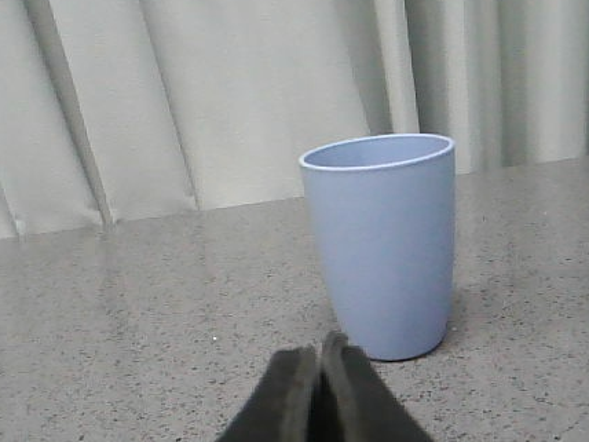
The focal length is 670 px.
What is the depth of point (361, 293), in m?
0.330
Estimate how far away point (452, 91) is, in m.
0.697
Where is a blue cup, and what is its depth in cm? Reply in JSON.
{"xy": [380, 193], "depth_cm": 30.3}
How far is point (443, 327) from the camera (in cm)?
34.9
